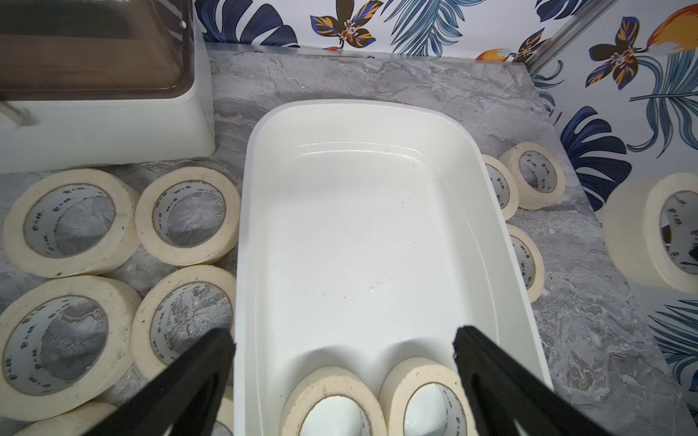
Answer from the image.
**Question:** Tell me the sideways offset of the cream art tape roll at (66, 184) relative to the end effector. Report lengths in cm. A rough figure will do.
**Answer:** Approximately 32 centimetres to the left.

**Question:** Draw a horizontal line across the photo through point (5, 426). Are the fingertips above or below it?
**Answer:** In the photo, the fingertips are above point (5, 426).

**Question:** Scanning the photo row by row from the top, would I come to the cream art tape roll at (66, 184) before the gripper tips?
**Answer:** Yes.

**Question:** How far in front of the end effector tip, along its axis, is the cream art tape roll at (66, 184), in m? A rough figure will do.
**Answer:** 0.20 metres forward.

